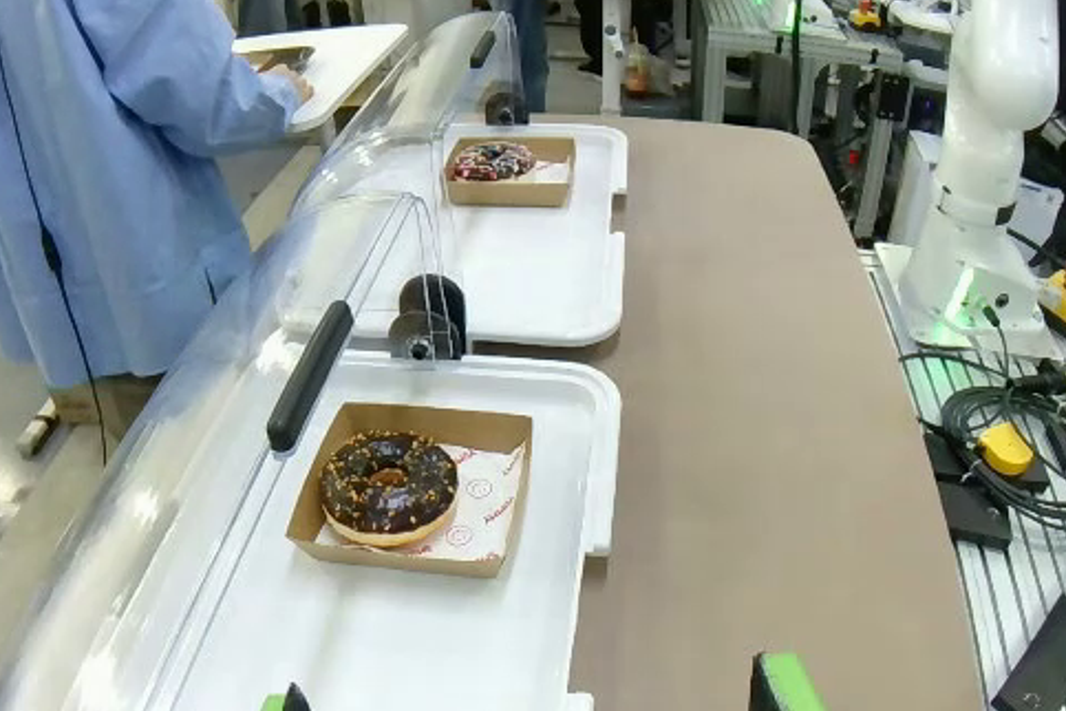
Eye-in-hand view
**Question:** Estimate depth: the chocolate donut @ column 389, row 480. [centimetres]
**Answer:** 55 centimetres

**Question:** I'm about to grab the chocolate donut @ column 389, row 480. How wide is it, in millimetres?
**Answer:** 92 millimetres

